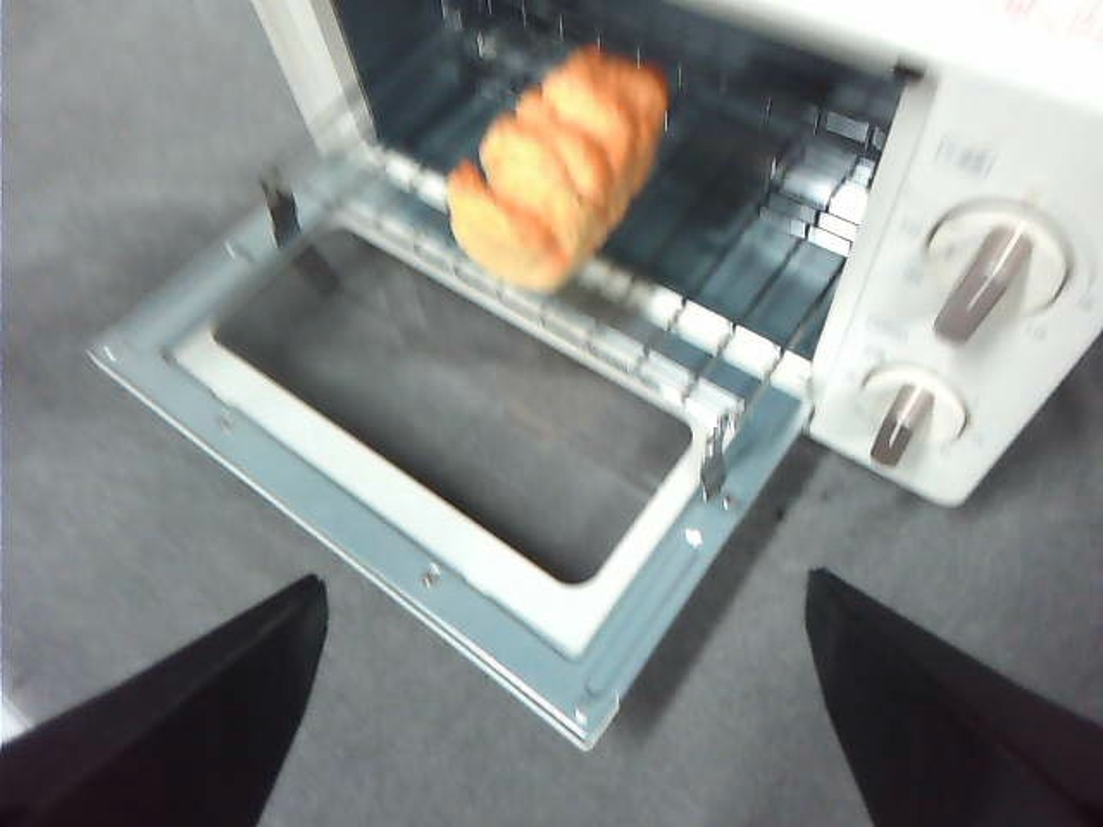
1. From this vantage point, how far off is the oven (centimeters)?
25.2
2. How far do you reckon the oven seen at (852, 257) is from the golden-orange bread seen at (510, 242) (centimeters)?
12.4
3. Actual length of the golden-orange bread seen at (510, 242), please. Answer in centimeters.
5.7
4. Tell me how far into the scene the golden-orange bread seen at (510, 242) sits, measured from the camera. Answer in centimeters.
30.0
